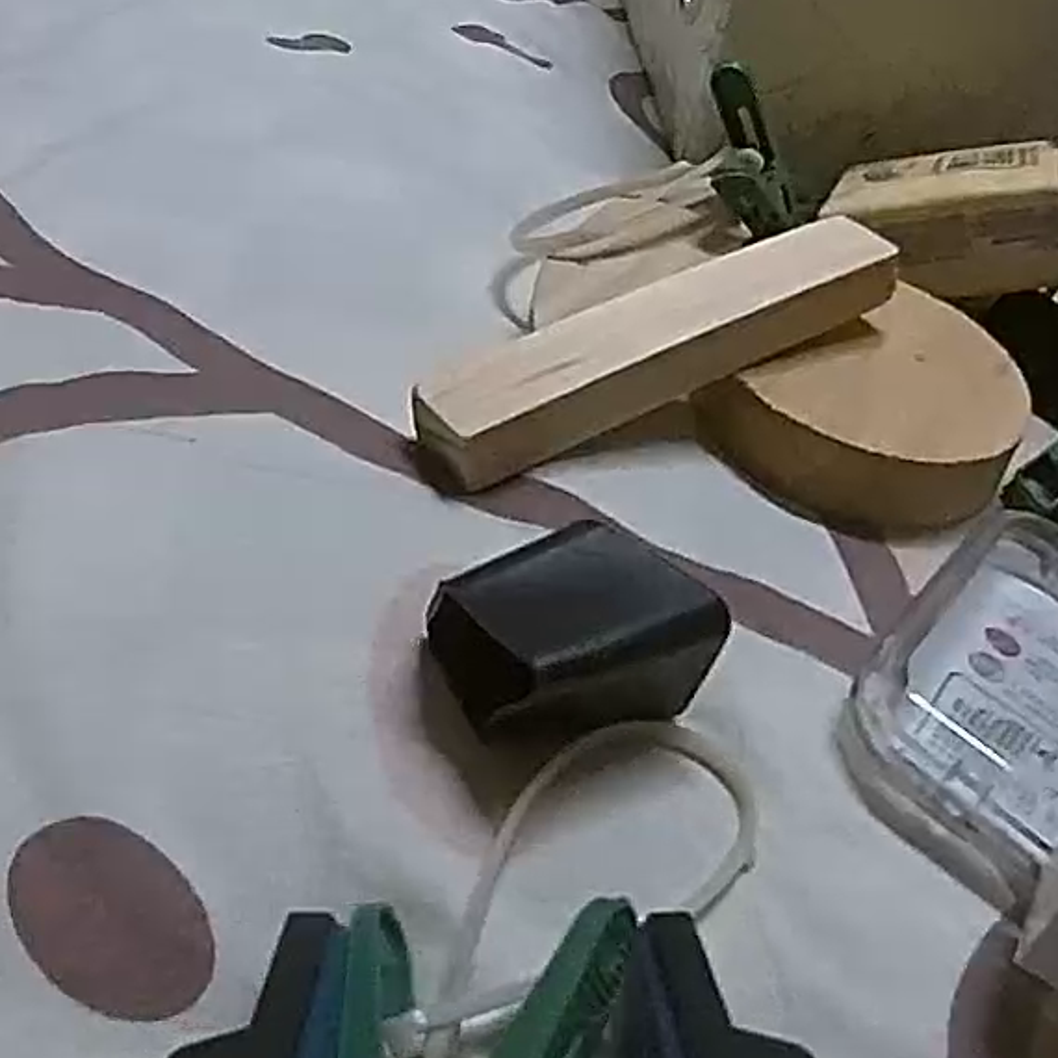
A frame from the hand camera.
1. Toward the tall shoe box located at (1049, 6): must the small black box located at (576, 628) shift left or right in the frame?
right
2. To be placed on the small black box located at (576, 628), does the tall shoe box located at (1049, 6) have to go down or up in the frame?
down
3. Is the small black box located at (576, 628) too wide to fit in a gripper that opens to 1.5 centimetres?
yes
4. To get to the small black box located at (576, 628), which way along the depth axis does the tall shoe box located at (1049, 6) move, closer to the camera or farther from it?
closer
